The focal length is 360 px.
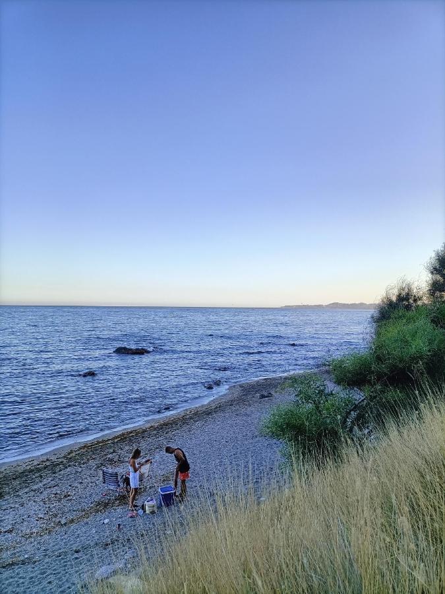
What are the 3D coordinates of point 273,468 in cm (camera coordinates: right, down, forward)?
(170, 565, 1182)

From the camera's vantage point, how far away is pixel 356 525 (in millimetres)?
3363

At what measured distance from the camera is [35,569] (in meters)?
7.61

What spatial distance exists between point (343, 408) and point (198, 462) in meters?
6.37

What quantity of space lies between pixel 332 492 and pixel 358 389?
8.05m

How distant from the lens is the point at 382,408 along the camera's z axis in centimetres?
1039

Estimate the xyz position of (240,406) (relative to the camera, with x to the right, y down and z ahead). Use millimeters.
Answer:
(1099, 6735, 22109)

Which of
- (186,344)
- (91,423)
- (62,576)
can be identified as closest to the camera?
(62,576)

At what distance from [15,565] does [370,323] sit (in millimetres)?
30319

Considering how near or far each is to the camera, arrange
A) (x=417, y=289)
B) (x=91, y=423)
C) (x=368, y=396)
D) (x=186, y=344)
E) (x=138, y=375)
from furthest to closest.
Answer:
(x=186, y=344) → (x=138, y=375) → (x=417, y=289) → (x=91, y=423) → (x=368, y=396)

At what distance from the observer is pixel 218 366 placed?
37.9 meters

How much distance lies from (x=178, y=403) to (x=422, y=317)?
1539 cm

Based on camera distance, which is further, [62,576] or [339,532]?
[62,576]

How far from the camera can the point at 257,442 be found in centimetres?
1523

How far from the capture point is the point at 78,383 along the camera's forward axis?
2806 centimetres

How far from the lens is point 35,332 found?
7362 cm

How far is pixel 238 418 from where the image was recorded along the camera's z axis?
1942cm

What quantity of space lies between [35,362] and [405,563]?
4019 centimetres

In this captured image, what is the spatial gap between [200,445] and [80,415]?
8.49 meters

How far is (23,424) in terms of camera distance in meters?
18.3

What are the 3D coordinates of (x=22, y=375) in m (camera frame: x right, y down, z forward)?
(-16.93, 6.68, 30.36)

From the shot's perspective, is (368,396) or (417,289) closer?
(368,396)

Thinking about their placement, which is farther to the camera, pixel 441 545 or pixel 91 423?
pixel 91 423
